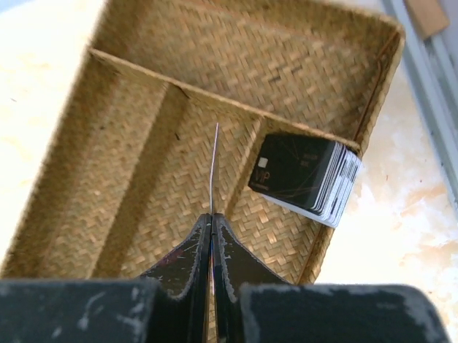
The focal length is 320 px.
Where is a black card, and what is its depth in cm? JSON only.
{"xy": [292, 160], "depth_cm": 26.5}
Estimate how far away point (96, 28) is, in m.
0.28
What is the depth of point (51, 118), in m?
0.35
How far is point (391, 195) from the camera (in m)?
0.29
